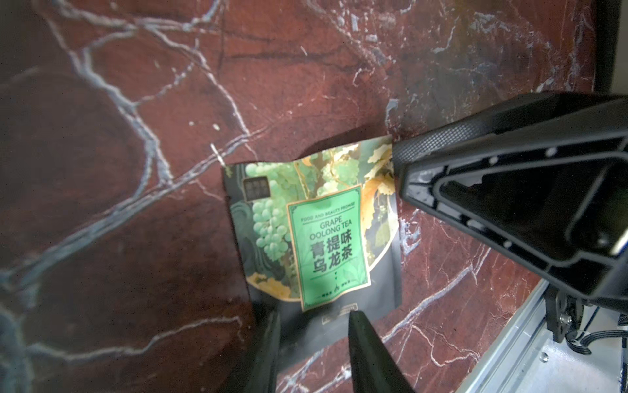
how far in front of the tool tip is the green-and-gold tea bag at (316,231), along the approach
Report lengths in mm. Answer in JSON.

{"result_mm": 17}

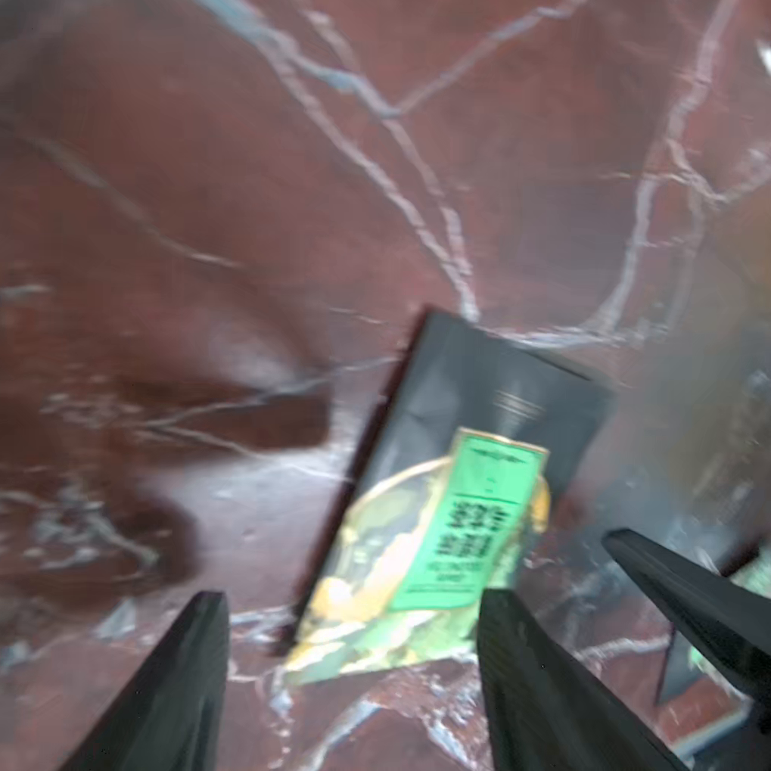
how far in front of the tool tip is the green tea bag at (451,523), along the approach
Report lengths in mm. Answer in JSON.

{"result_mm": 34}

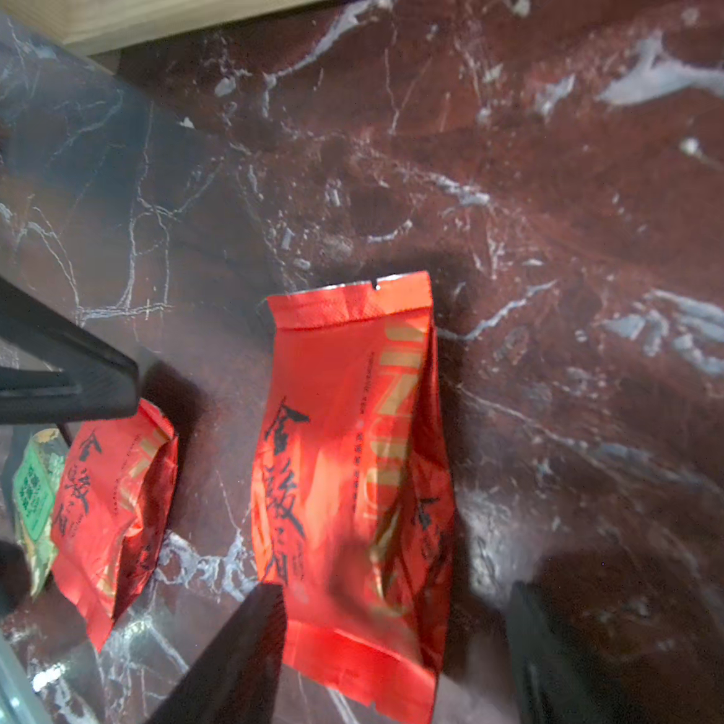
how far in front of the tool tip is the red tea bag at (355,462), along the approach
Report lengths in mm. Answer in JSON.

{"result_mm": 17}

